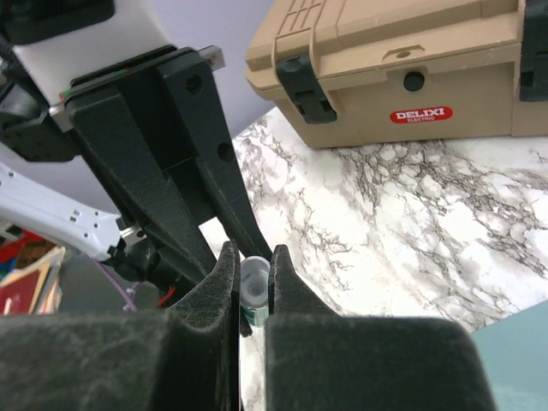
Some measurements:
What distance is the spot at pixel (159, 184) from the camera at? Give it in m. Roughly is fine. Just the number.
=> 0.15
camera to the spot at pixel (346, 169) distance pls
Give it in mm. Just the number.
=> 548
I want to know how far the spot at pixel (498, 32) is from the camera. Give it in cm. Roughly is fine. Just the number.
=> 31
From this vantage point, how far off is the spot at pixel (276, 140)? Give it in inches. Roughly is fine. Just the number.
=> 26
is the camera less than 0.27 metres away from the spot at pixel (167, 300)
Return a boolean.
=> false
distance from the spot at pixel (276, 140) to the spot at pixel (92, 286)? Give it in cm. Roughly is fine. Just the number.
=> 50
